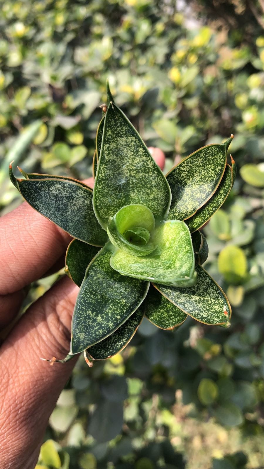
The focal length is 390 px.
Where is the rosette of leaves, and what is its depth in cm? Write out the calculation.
Position in the image: (135, 236)
Edges: (107, 89), (130, 339)
Size in the image = sqrt((130 - 107)**2 + (339 - 89)**2) = 251 px
Physical size ~ 6.3 cm
Depth = focal length * physical size / size in the image = 390 * 6.3 / 251 = 9.8 cm
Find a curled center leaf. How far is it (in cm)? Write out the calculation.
Position in the image: (133, 229)
Edges: (123, 207), (143, 255)
Size in the image = sqrt((143 - 123)**2 + (255 - 207)**2) = 52 px
Physical size ~ 1.4 cm
Depth = focal length * physical size / size in the image = 390 * 1.4 / 52 = 10.5 cm
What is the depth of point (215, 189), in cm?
9.8
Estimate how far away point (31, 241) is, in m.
0.137
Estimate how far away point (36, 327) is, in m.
0.138
